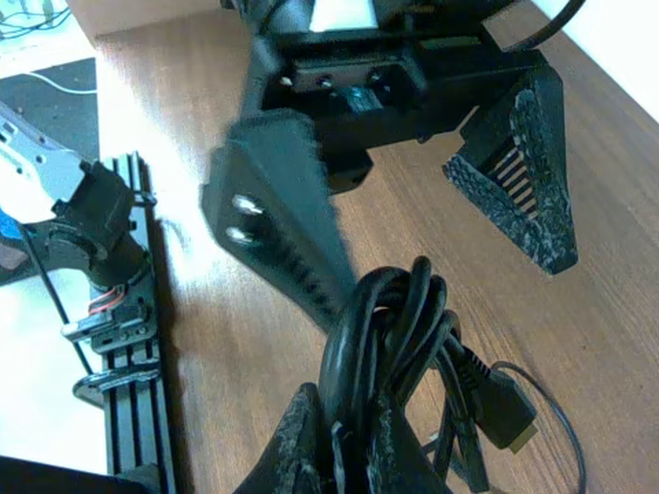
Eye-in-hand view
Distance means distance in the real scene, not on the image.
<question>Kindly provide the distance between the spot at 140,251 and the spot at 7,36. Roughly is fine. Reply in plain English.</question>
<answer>roughly 2.34 m</answer>
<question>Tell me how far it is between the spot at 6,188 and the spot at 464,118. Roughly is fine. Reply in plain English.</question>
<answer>That's roughly 0.37 m.</answer>
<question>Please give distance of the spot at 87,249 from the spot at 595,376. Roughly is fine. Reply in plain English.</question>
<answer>Approximately 0.52 m.</answer>
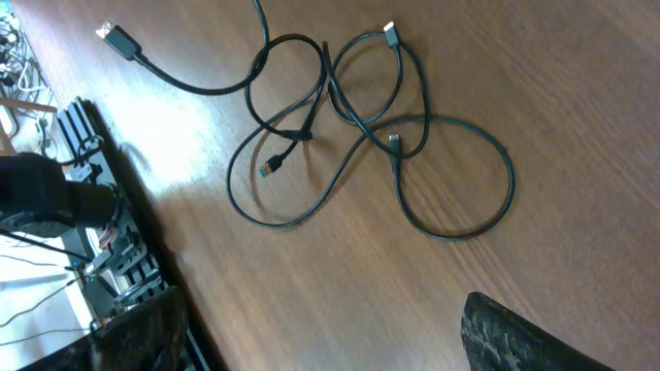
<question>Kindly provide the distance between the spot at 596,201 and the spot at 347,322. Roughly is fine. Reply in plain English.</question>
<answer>roughly 0.29 m</answer>
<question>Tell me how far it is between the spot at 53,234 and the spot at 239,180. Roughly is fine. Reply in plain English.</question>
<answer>That's roughly 0.22 m.</answer>
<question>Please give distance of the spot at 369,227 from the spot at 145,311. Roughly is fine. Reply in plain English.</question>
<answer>Approximately 0.33 m.</answer>
